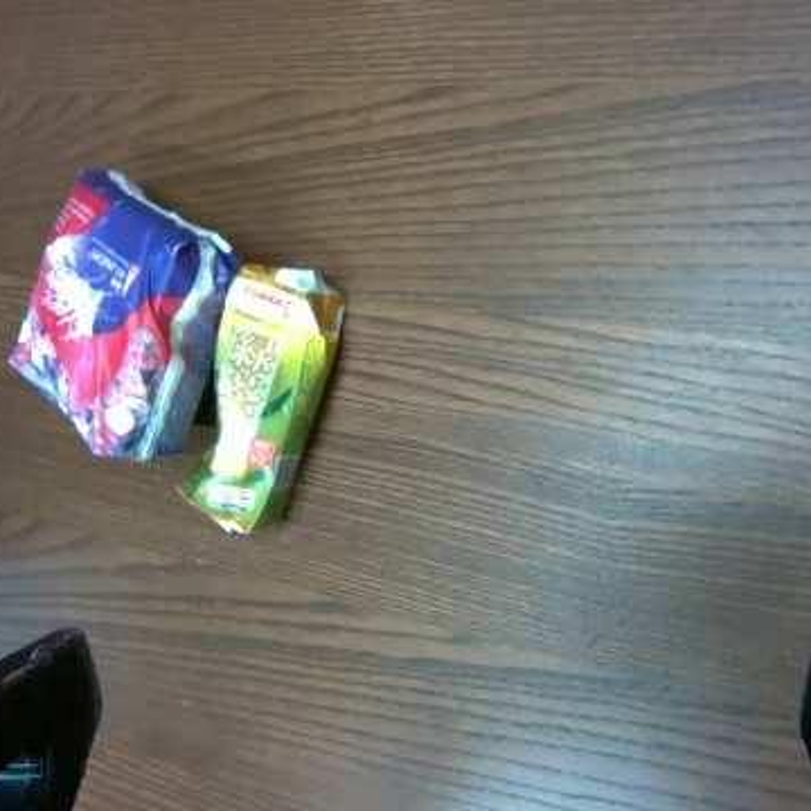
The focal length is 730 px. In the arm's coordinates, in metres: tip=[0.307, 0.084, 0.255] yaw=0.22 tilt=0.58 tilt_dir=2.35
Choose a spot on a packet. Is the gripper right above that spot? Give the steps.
Packet: at (280, 327)
Spot straight below the gripper: (633, 506)
Gap right in the picture ≈ -0.174 m
Gap up in the picture ≈ 0.088 m
Picture right, in the arm's axes = (cos(yaw), sin(yaw)) = (cos(0.22), sin(0.22)) = (0.976, 0.218)
Picture up, in the arm's axes = (-sin(yaw), cos(yaw)) = (-0.218, 0.976)
Move = gap right × picture right + gap up × picture up = -0.174 × (0.976, 0.218) + 0.088 × (-0.218, 0.976) = (-0.189, 0.048) m
Target = tip + move = (0.307, 0.084) + (-0.189, 0.048) = (0.118, 0.132) m
Length of the move = √((-0.189)² + 0.048²) = 0.195 m
Lined up (within 0.02 m)? 0.195 ≥ 0.02, so no
